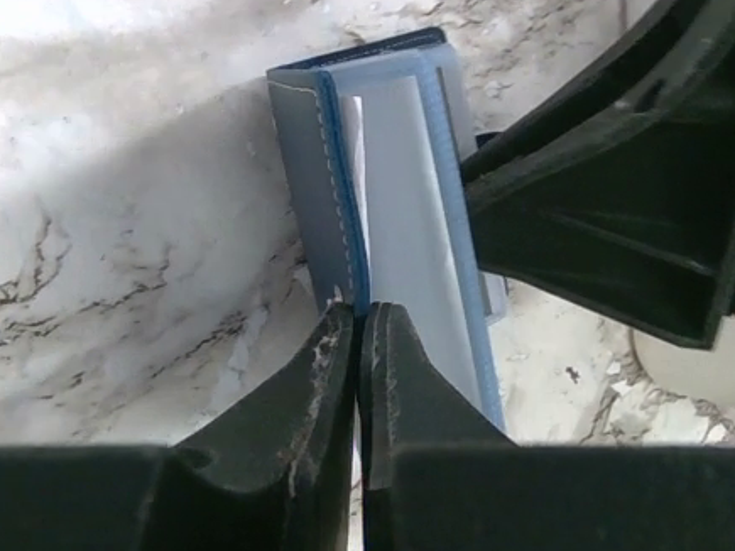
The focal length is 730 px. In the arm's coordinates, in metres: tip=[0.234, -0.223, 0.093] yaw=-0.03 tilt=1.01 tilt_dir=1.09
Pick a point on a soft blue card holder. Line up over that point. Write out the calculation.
Soft blue card holder: pixel (369, 100)
Where the gripper would land: (220, 289)
Offset right in the image ≈ 0.002 m
Offset up in the image ≈ 0.045 m
Image right, in the arm's axes = (cos(yaw), sin(yaw)) = (cos(-0.03), sin(-0.03)) = (1.000, -0.030)
Image up, in the arm's axes = (-sin(yaw), cos(yaw)) = (0.030, 1.000)
Move = offset right × image right + offset up × image up = 0.002 × (1.000, -0.030) + 0.045 × (0.030, 1.000) = (0.003, 0.045) m
New position = tip + move = (0.234, -0.223) + (0.003, 0.045) = (0.237, -0.178) m
Length of the move = √(0.003² + 0.045²) = 0.045 m
Lined up before moving (within 0.02 m)? 0.045 ≥ 0.02, so no
